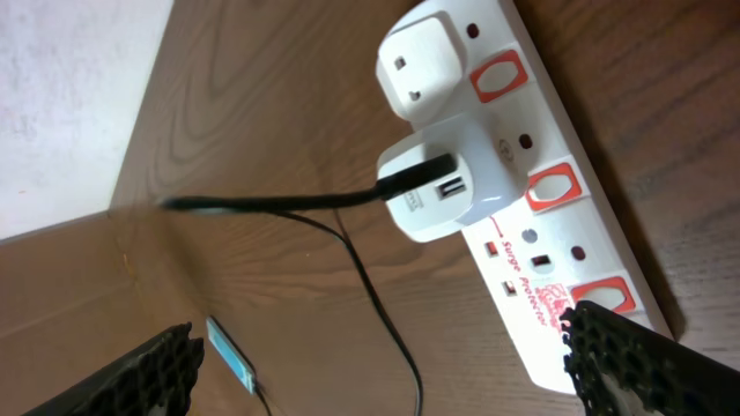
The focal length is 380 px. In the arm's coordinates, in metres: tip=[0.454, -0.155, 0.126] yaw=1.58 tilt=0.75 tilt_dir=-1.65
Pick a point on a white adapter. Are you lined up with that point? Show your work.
White adapter: pixel (445, 206)
Where the gripper would land if it went straight down: (534, 219)
Gap right in the picture ≈ -0.026 m
Gap up in the picture ≈ 0.008 m
Picture right, in the arm's axes = (cos(yaw), sin(yaw)) = (cos(1.58), sin(1.58)) = (-0.009, 1.000)
Picture up, in the arm's axes = (-sin(yaw), cos(yaw)) = (-1.000, -0.009)
Move = gap right · picture right + gap up · picture up = -0.026 · (-0.009, 1.000) + 0.008 · (-1.000, -0.009) = (-0.008, -0.026) m
Goal = tip + move = (0.454, -0.155) + (-0.008, -0.026) = (0.446, -0.181) m
Length of the move = √((-0.008)² + (-0.026)²) = 0.027 m
Lined up (within 0.02 m)? 0.027 ≥ 0.02, so no
